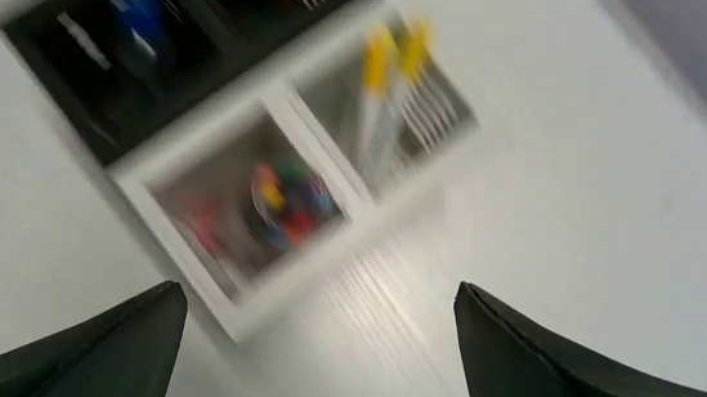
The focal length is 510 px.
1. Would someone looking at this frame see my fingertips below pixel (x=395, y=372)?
no
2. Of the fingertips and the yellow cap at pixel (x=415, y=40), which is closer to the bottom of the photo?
the fingertips
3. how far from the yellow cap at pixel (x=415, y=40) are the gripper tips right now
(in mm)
180
